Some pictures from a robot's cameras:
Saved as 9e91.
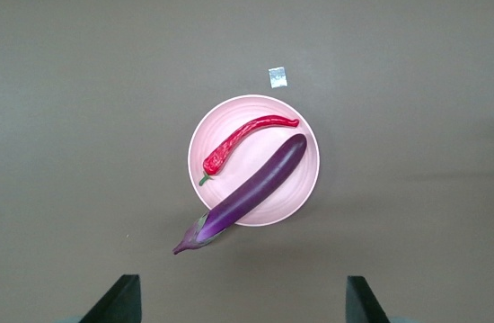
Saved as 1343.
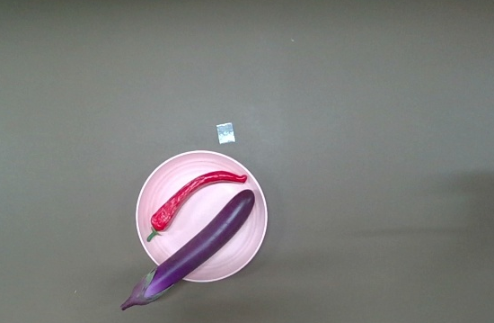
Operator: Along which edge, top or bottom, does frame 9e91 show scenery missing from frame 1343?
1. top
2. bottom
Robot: 2
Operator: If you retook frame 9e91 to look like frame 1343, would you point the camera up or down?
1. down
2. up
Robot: 2
